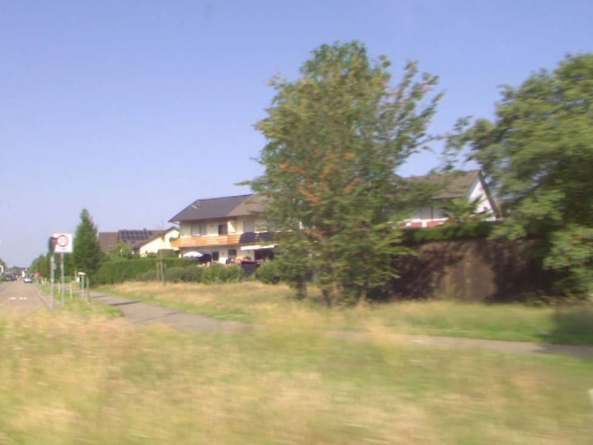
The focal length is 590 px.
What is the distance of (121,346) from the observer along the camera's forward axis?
8417mm

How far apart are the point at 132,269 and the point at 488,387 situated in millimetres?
55541

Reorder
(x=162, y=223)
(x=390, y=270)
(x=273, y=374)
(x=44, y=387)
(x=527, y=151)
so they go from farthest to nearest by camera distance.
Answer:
(x=162, y=223)
(x=390, y=270)
(x=527, y=151)
(x=273, y=374)
(x=44, y=387)

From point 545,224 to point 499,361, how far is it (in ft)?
36.9

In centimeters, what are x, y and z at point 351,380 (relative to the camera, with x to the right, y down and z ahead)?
(66, 184, 706)

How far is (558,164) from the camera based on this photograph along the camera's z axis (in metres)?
17.5

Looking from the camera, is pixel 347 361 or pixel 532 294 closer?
pixel 347 361

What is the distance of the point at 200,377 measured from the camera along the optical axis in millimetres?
6597

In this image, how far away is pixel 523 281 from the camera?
2081 centimetres

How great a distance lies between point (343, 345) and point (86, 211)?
23364 mm

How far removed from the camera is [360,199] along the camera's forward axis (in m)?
17.7

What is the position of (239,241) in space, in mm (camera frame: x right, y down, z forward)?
(-5897, 1858, 60260)

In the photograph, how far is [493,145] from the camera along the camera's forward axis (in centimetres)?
1890

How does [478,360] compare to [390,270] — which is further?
[390,270]

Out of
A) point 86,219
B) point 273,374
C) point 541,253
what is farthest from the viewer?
point 86,219

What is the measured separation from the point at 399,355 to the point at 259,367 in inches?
72.6

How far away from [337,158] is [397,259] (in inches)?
220

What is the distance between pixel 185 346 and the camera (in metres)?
9.69

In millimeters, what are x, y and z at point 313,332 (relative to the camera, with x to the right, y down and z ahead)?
(284, 1771, 9734)

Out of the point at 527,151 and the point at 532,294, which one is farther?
the point at 532,294

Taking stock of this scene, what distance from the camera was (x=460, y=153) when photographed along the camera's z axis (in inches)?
749

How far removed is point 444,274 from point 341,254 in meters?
4.56

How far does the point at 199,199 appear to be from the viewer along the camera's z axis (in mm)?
68922
